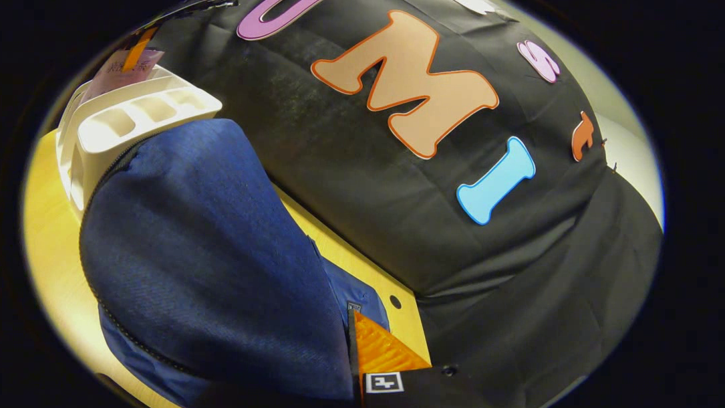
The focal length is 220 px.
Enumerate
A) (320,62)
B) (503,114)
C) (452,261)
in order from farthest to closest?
(452,261) → (503,114) → (320,62)

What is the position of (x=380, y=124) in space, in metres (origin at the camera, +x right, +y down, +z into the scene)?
(0.041, -0.191, 0.430)

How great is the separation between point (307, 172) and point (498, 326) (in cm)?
88.3

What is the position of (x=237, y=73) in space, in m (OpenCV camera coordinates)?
(-0.280, -0.363, 0.355)

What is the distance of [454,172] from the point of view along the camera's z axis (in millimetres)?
493

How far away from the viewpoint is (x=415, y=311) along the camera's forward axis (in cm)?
57.2

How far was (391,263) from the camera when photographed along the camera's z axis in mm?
609

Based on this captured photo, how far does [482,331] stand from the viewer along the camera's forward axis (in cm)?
59.4

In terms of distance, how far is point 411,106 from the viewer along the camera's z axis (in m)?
0.404

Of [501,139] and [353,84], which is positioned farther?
[501,139]

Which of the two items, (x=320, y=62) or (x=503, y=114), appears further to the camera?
(x=503, y=114)

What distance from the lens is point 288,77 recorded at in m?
0.371

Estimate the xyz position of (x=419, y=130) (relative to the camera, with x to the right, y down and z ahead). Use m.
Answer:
(0.125, -0.183, 0.434)

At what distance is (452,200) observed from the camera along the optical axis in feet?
1.731

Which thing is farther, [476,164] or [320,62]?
[476,164]

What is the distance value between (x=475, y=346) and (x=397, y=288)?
463 mm

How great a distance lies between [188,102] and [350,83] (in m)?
0.303

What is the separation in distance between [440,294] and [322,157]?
637 mm

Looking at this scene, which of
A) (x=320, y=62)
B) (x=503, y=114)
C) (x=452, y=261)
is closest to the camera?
(x=320, y=62)

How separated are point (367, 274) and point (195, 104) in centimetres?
56.6

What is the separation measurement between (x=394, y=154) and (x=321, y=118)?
0.180 metres

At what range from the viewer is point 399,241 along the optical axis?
1.874 feet

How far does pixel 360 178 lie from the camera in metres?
0.486
